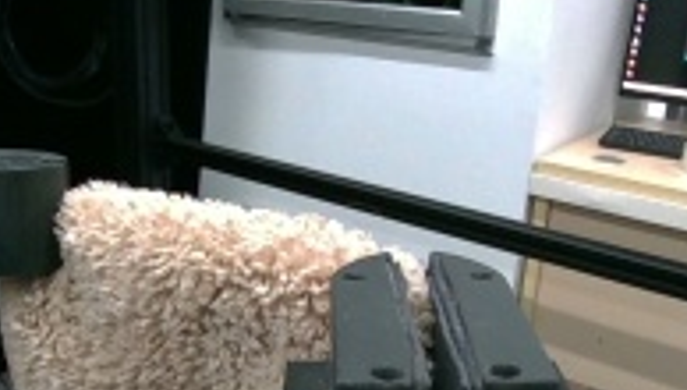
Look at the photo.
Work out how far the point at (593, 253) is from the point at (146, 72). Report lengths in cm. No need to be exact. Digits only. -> 89
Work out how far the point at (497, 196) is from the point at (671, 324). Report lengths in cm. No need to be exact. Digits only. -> 38
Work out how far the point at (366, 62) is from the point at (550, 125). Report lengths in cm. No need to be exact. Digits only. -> 38
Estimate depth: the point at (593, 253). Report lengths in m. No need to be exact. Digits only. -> 1.04
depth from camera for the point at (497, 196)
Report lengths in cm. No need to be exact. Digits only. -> 143
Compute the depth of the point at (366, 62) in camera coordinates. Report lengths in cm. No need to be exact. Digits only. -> 154
